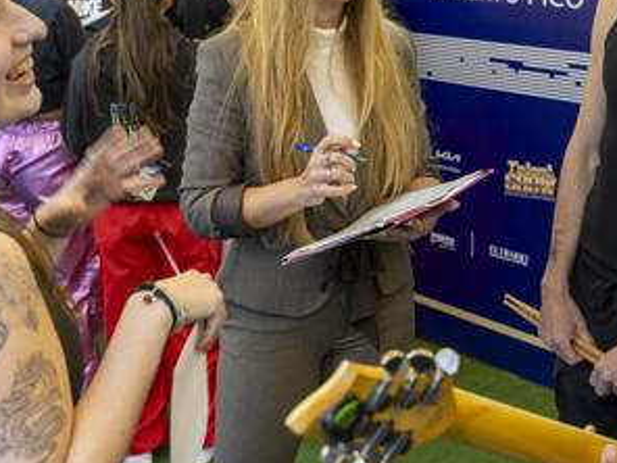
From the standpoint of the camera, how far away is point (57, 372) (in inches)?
43.2

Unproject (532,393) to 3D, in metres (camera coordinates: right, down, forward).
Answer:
(0.92, 0.66, 3.43)

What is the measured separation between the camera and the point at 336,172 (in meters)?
1.59

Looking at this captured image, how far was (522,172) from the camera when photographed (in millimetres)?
3179

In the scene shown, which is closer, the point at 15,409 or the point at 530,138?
the point at 15,409

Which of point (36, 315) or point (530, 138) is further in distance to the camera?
point (530, 138)

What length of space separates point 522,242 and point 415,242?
23.4 inches

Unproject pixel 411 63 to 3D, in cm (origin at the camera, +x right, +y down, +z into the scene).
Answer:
(25, -41, 204)

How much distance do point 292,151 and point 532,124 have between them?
5.24 ft

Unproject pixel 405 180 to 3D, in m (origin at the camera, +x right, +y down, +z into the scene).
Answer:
(0.22, -0.12, 1.91)

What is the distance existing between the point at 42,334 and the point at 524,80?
2.39 meters

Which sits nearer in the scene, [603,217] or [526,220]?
[603,217]

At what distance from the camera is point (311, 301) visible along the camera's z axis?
179 cm

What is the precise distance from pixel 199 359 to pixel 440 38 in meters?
2.40

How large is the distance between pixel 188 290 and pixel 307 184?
0.41 metres

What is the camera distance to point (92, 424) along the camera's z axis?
3.69 ft

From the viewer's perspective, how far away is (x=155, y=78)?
278 centimetres

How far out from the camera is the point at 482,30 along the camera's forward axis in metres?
3.18

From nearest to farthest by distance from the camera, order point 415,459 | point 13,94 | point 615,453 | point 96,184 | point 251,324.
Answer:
point 615,453
point 13,94
point 96,184
point 251,324
point 415,459

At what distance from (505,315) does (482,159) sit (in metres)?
0.68

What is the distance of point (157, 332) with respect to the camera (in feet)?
4.01

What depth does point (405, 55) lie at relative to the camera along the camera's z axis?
79.1 inches

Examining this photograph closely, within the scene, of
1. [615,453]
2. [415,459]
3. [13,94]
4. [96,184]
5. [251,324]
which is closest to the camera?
[615,453]
